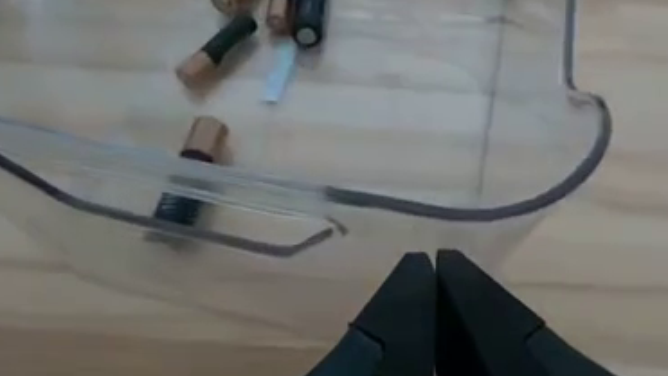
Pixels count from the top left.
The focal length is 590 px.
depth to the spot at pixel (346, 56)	10 in
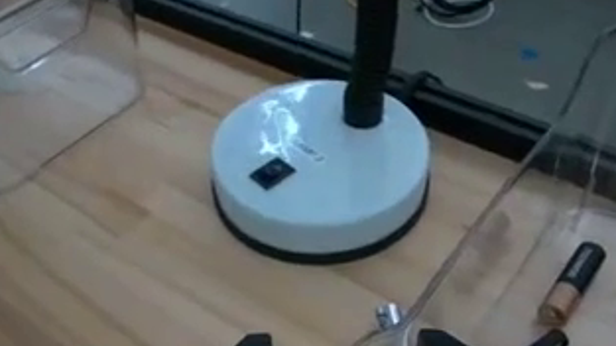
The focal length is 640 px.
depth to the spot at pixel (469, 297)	13 in
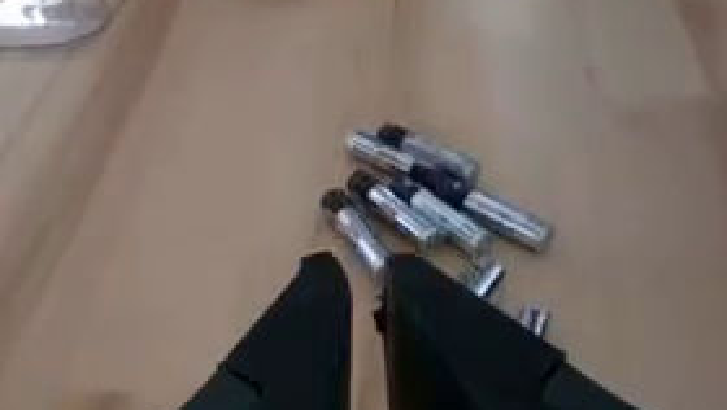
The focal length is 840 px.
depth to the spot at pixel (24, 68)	16 in
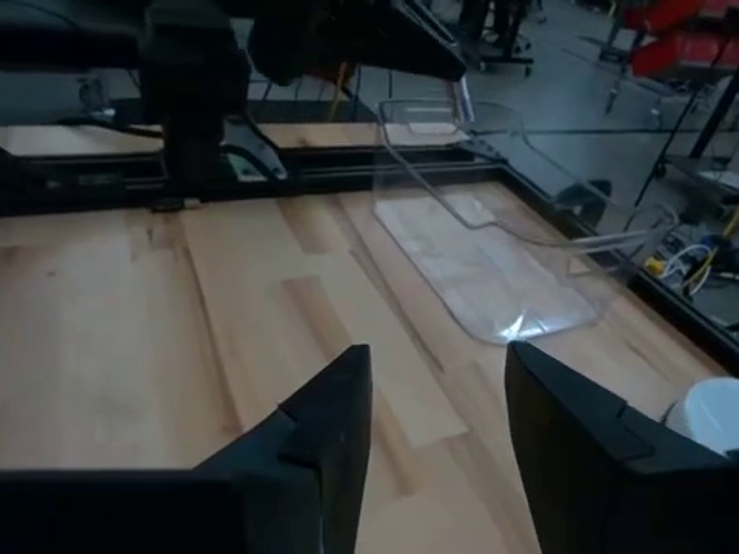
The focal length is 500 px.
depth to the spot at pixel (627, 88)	160 in
